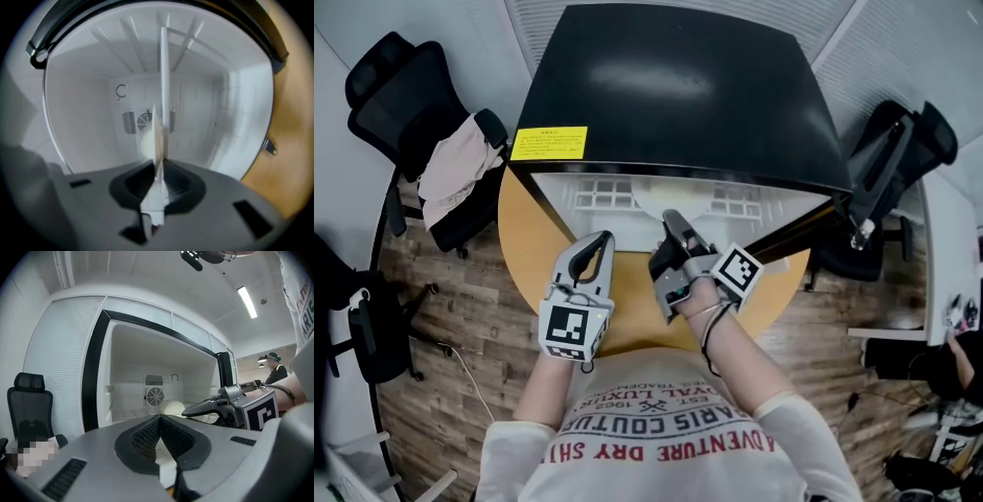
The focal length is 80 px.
Prompt: Find which of point <161, 382> and point <102, 397> lies farther from the camera.
Response: point <161, 382>

Prompt: Find which of point <190, 377> and point <173, 438> lies farther from the camera.
Response: point <190, 377>

Prompt: Find which of point <107, 356> and the fan grille at <155, 396> lies farther from the camera.
Response: fan grille at <155, 396>

